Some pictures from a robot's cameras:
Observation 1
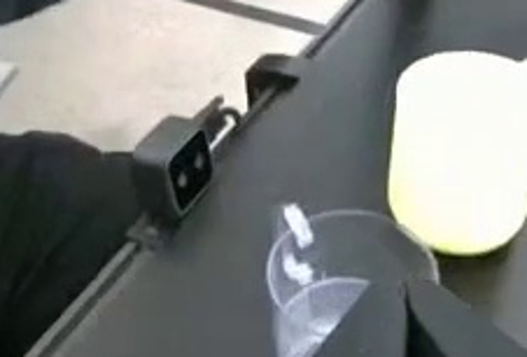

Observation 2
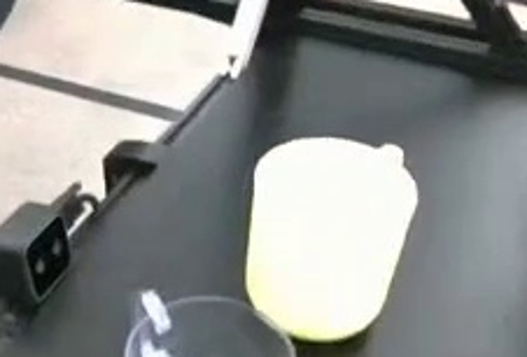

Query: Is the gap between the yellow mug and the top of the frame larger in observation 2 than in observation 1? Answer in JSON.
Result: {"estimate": "yes"}
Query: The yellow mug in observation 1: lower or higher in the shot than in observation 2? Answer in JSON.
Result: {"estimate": "higher"}
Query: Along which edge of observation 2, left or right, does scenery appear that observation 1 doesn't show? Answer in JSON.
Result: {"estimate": "right"}
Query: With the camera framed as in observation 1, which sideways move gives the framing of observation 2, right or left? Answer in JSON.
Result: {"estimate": "right"}
